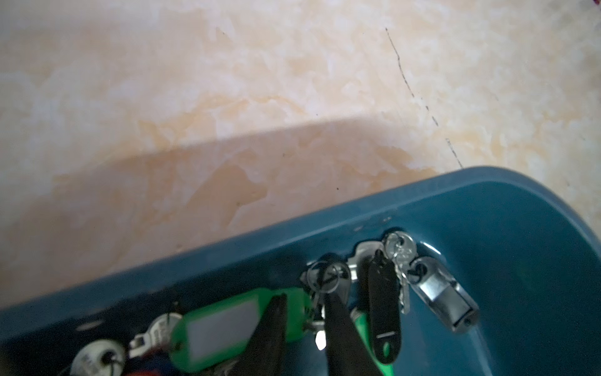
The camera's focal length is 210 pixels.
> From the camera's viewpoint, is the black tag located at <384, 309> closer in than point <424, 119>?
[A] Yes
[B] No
A
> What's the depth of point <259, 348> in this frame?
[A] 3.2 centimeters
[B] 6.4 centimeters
B
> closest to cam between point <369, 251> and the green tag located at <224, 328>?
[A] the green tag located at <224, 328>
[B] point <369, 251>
A
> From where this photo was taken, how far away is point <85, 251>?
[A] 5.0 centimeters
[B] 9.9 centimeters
B
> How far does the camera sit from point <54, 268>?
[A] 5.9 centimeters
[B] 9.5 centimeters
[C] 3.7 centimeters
B
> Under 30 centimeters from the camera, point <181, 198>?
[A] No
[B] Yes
B
